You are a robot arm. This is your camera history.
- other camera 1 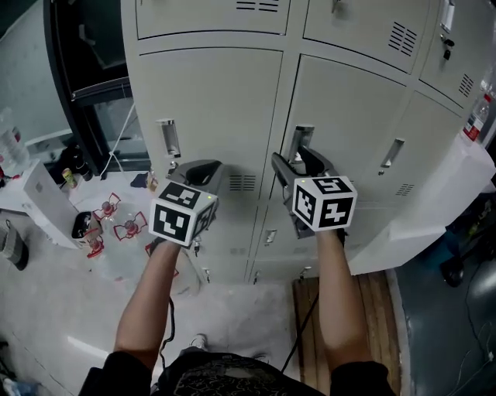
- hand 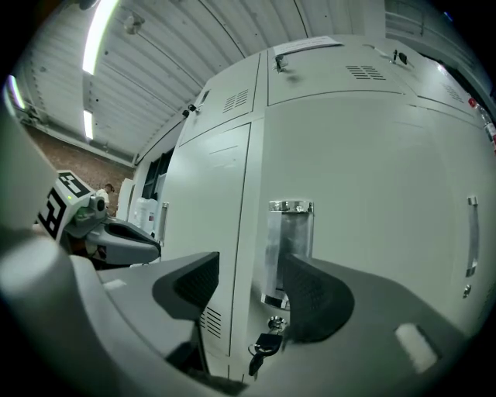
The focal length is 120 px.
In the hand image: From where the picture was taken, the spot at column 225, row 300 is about 13.2 centimetres away.
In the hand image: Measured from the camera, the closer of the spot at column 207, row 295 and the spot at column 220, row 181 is the spot at column 207, row 295.
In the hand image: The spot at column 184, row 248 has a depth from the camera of 19.2 centimetres.
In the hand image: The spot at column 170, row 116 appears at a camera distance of 169.7 centimetres.
